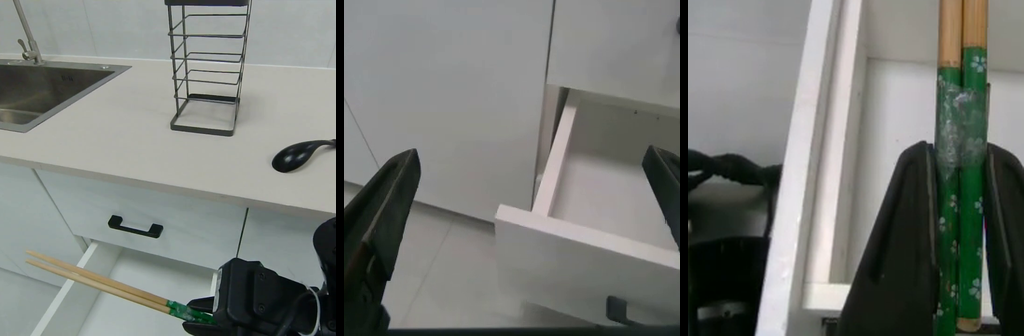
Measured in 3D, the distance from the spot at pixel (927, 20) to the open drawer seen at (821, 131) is 20cm.
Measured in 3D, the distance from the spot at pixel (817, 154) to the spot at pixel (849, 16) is 14cm.
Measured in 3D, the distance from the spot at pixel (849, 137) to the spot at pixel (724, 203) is 32cm.
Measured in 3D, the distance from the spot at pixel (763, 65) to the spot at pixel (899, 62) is 53cm.
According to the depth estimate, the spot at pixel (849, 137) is 39cm from the camera.
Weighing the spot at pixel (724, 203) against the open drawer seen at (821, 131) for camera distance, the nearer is the open drawer seen at (821, 131).
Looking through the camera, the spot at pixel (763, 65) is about 99cm away.
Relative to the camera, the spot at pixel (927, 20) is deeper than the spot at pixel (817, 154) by 12cm.
